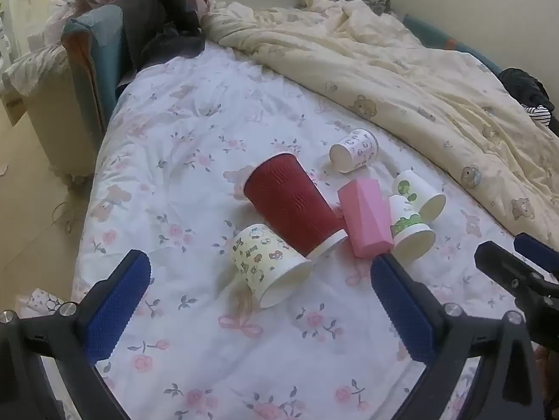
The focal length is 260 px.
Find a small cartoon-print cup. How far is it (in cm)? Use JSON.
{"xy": [269, 265], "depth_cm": 23.7}
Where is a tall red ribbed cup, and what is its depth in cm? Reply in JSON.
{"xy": [294, 206], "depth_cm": 30.2}
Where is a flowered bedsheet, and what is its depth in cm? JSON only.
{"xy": [216, 352], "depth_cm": 21.7}
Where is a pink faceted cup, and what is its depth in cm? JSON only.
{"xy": [366, 218], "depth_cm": 30.9}
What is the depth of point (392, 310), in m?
0.083
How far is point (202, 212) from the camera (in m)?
0.343
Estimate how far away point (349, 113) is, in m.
0.577
